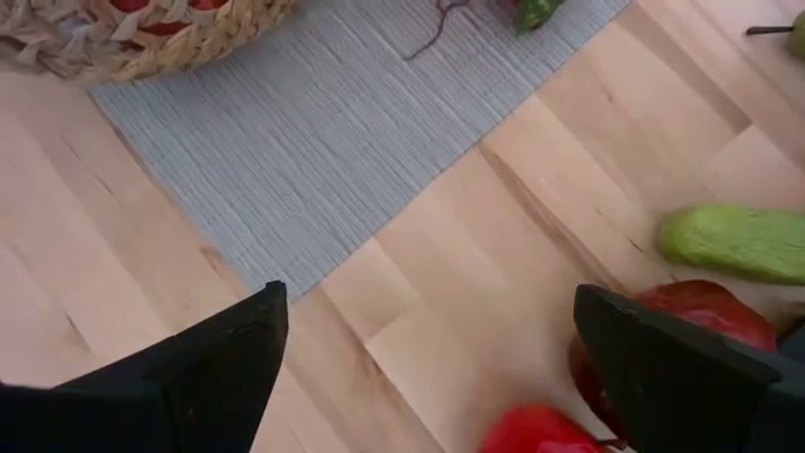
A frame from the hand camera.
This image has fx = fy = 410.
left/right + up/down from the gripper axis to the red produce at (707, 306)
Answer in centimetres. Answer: The gripper should go 13.2 cm right and 4.4 cm down.
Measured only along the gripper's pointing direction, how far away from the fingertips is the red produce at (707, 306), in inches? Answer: 2.7 in forward.
